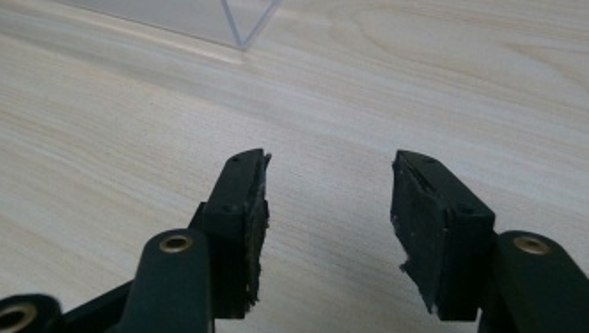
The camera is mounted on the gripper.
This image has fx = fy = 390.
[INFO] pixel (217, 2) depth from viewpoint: 16.2cm
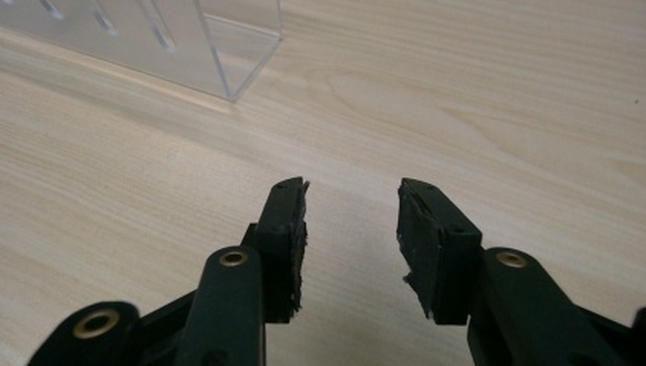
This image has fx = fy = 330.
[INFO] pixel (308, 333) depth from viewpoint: 13.1cm
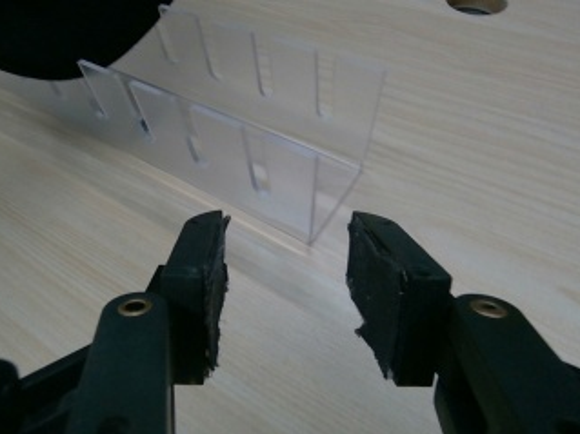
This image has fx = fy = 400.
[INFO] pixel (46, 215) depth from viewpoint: 22.2cm
